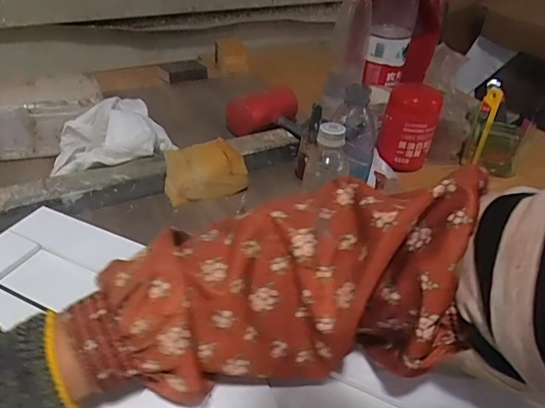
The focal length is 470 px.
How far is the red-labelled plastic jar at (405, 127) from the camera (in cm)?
79.3
